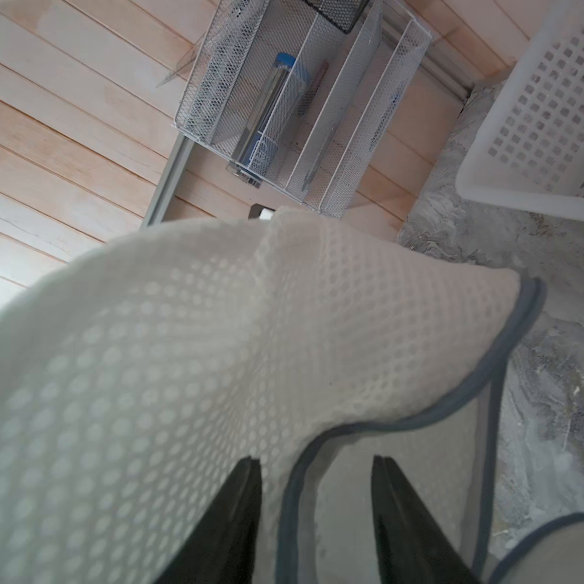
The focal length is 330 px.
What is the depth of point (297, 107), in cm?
58.6
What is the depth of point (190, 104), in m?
0.546
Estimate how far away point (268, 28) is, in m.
0.554
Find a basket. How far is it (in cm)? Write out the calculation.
Pixel: (348, 78)
Edges: (206, 35), (387, 124)
Size in pixels = sqrt((387 - 206)^2 + (124 - 35)^2) = 202 px
Actual size: about 33.2 cm
Distance = focal length * actual size / size in pixels = 330 * 33.2 / 202 = 54.2 cm
